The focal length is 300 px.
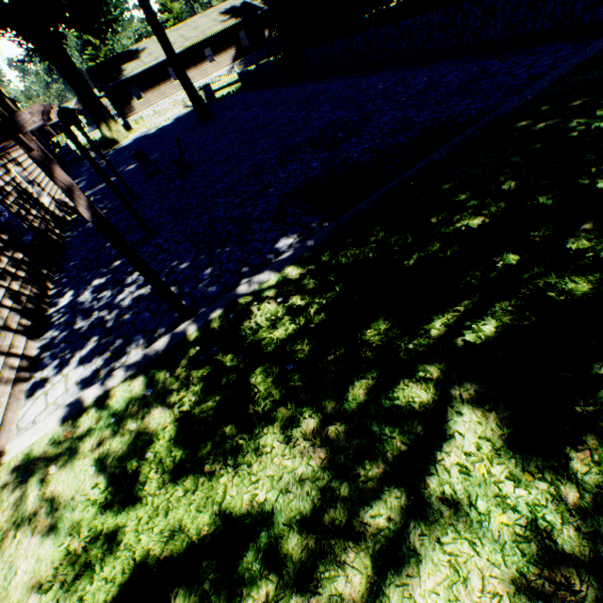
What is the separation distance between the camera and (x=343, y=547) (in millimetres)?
2268

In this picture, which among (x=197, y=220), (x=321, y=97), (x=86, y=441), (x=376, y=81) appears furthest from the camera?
(x=321, y=97)

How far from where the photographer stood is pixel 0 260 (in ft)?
23.8

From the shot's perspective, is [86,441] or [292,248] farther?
[292,248]

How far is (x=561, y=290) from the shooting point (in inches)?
121

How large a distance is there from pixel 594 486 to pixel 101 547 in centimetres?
425

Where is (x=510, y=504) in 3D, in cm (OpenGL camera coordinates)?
(147, -143, -212)

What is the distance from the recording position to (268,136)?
1177 centimetres

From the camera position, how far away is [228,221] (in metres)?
7.42

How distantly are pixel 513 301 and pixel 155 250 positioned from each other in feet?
25.2

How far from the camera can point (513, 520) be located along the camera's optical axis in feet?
6.85

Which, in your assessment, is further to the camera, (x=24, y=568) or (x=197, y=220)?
(x=197, y=220)

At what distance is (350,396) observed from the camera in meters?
3.17

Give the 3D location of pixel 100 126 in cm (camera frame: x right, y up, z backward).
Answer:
(-1942, 1687, -2911)

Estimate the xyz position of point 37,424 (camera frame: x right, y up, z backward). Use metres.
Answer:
(-4.02, -1.87, -4.59)

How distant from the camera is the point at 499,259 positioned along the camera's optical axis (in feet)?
12.0

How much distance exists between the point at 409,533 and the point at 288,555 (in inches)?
37.6

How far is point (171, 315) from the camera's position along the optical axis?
5.44m

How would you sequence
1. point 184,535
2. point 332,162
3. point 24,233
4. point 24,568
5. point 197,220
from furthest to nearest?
point 24,233, point 197,220, point 332,162, point 24,568, point 184,535

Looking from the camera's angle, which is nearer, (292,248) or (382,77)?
(292,248)

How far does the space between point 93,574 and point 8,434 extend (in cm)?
310

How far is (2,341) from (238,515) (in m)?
5.97

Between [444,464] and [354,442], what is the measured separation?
0.77 meters
